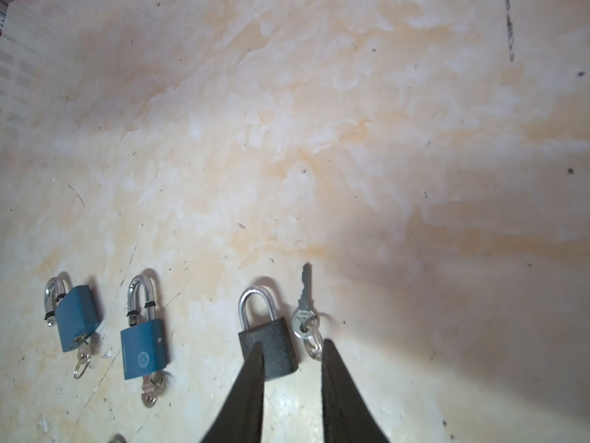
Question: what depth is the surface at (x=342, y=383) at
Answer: That's 68 millimeters.

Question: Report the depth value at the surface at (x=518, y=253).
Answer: Roughly 115 millimeters.

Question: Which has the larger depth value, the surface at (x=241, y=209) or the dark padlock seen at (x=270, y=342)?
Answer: The surface at (x=241, y=209) sits farther back.

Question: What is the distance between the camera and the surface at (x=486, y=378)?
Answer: 114 millimeters, roughly.

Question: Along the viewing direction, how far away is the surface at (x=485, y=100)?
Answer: Looks like 127 millimeters.

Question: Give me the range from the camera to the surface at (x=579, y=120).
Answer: It's about 112 millimeters away.

